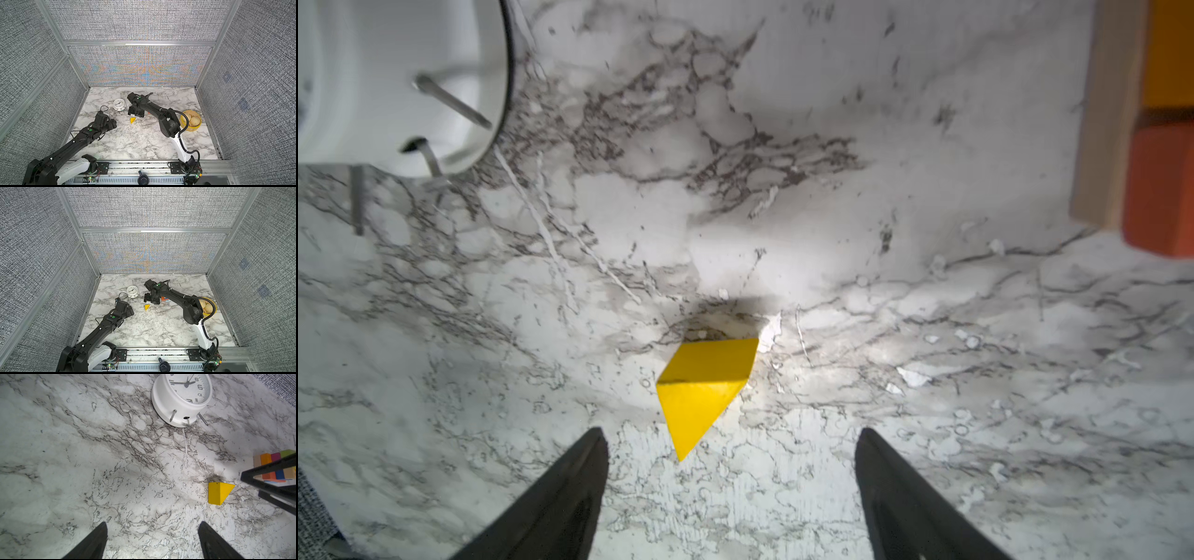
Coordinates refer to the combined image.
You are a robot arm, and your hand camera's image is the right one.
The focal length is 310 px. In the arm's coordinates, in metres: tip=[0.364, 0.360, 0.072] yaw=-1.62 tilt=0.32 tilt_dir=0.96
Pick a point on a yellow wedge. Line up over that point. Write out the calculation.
Yellow wedge: pixel (706, 384)
Going straight down, the gripper lands at: (754, 375)
Offset right in the picture ≈ -0.018 m
Offset up in the picture ≈ -0.002 m
Picture right, in the arm's axes = (cos(yaw), sin(yaw)) = (cos(-1.62), sin(-1.62)) = (-0.049, -0.999)
Picture up, in the arm's axes = (-sin(yaw), cos(yaw)) = (0.999, -0.049)
Move = offset right × picture right + offset up × picture up = -0.018 × (-0.049, -0.999) + (-0.002) × (0.999, -0.049) = (-0.001, 0.018) m
Goal = tip + move = (0.364, 0.360) + (-0.001, 0.018) = (0.363, 0.378) m
Length of the move = √((-0.001)² + 0.018²) = 0.018 m
Lined up already (within 0.02 m)? 0.018 < 0.02, so yes
